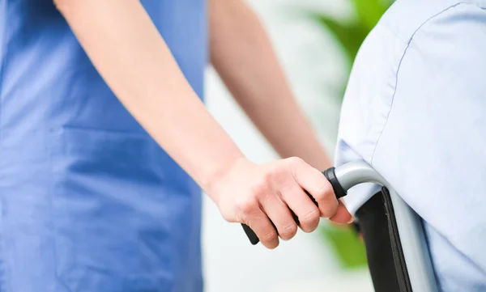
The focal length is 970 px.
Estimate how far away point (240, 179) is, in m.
0.970
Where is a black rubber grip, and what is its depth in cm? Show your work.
Position in the image: (334, 188)
Endpoints: (248, 238), (338, 181)
Apparent size = sqrt((338 - 248)**2 + (238 - 181)**2) = 107 px
True size ~ 10.5 cm
Distance = focal length * true size / apparent size = 970 * 10.5 / 107 = 95.2 cm
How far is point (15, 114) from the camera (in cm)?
115.6
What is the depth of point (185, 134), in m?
1.020
